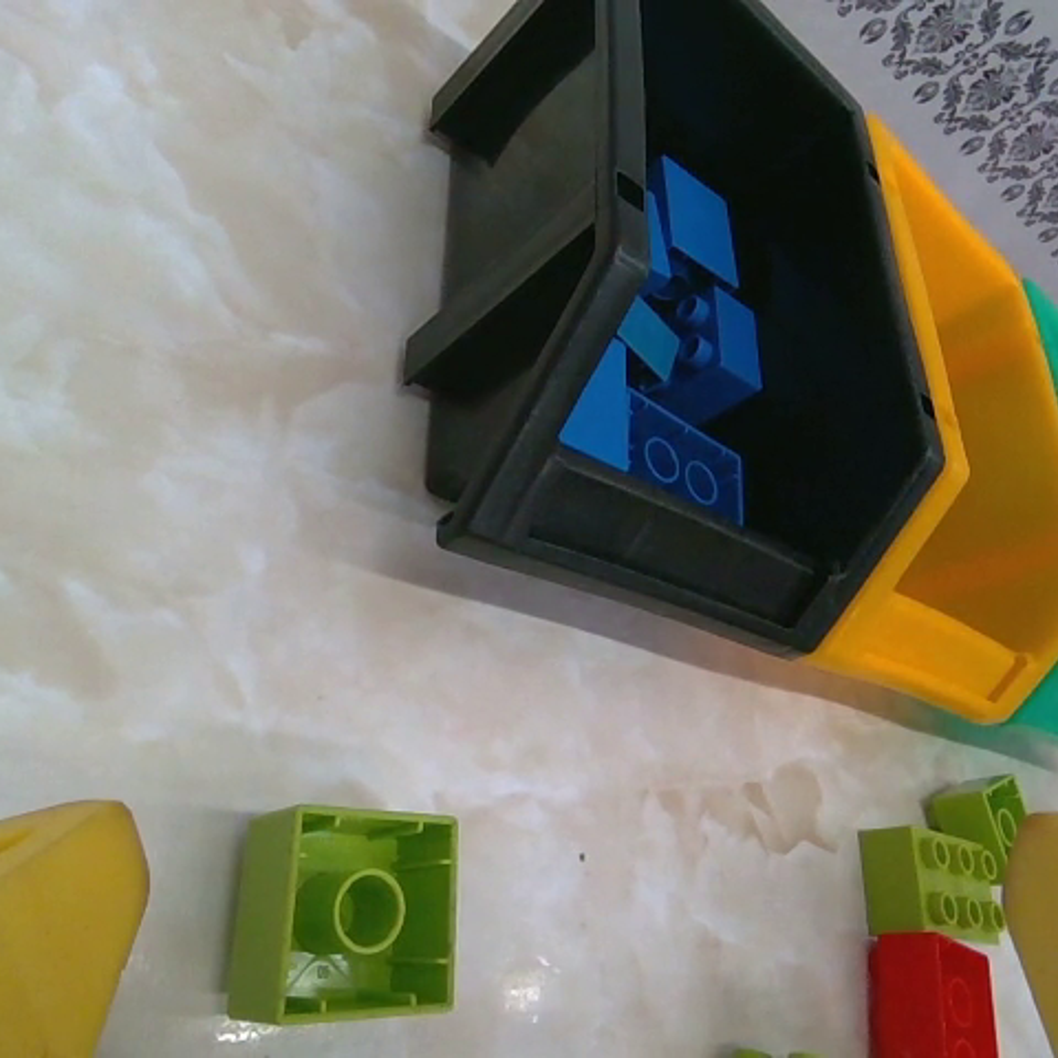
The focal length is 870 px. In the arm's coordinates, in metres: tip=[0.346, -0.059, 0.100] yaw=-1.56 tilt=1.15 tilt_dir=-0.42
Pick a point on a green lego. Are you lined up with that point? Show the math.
Green lego: pixel (344, 924)
Going straight down, the gripper lands at: (282, 905)
Error right in the image ≈ 0.014 m
Error up in the image ≈ -0.001 m
Image right, in the arm's axes = (cos(yaw), sin(yaw)) = (cos(-1.56), sin(-1.56)) = (0.011, -1.000)
Image up, in the arm's axes = (-sin(yaw), cos(yaw)) = (1.000, 0.011)
Move = error right × image right + error up × image up = 0.014 × (0.011, -1.000) + (-0.001) × (1.000, 0.011) = (-0.001, -0.014) m
New position = tip + move = (0.346, -0.059) + (-0.001, -0.014) = (0.345, -0.073) m
Distance to move = √((-0.001)² + (-0.014)²) = 0.014 m
Lined up (within 0.02 m)? 0.014 < 0.02, so yes
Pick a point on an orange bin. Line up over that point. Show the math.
Orange bin: pixel (995, 574)
Going straight down, the gripper lands at: (282, 905)
Error right in the image ≈ 0.242 m
Error up in the image ≈ 0.132 m
Image right, in the arm's axes = (cos(yaw), sin(yaw)) = (cos(-1.56), sin(-1.56)) = (0.011, -1.000)
Image up, in the arm's axes = (-sin(yaw), cos(yaw)) = (1.000, 0.011)
Move = error right × image right + error up × image up = 0.242 × (0.011, -1.000) + 0.132 × (1.000, 0.011) = (0.135, -0.241) m
New position = tip + move = (0.346, -0.059) + (0.135, -0.241) = (0.481, -0.300) m
Distance to move = √(0.135² + (-0.241)²) = 0.276 m
Already lined up (within 0.02 m)? 0.276 ≥ 0.02, so no
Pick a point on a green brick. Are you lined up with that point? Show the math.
Green brick: pixel (986, 814)
Going straight down, the gripper lands at: (282, 905)
Error right in the image ≈ 0.249 m
Error up in the image ≈ 0.050 m
Image right, in the arm's axes = (cos(yaw), sin(yaw)) = (cos(-1.56), sin(-1.56)) = (0.011, -1.000)
Image up, in the arm's axes = (-sin(yaw), cos(yaw)) = (1.000, 0.011)
Move = error right × image right + error up × image up = 0.249 × (0.011, -1.000) + 0.050 × (1.000, 0.011) = (0.053, -0.248) m
New position = tip + move = (0.346, -0.059) + (0.053, -0.248) = (0.399, -0.307) m
Distance to move = √(0.053² + (-0.248)²) = 0.254 m
Lined up (within 0.02 m)? 0.254 ≥ 0.02, so no
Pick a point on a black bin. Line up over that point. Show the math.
Black bin: pixel (554, 120)
Going straight down, the gripper lands at: (282, 905)
Error right in the image ≈ 0.017 m
Error up in the image ≈ 0.172 m
Image right, in the arm's axes = (cos(yaw), sin(yaw)) = (cos(-1.56), sin(-1.56)) = (0.011, -1.000)
Image up, in the arm's axes = (-sin(yaw), cos(yaw)) = (1.000, 0.011)
Move = error right × image right + error up × image up = 0.017 × (0.011, -1.000) + 0.172 × (1.000, 0.011) = (0.172, -0.015) m
New position = tip + move = (0.346, -0.059) + (0.172, -0.015) = (0.518, -0.074) m
Distance to move = √(0.172² + (-0.015)²) = 0.173 m
Already lined up (within 0.02 m)? 0.173 ≥ 0.02, so no
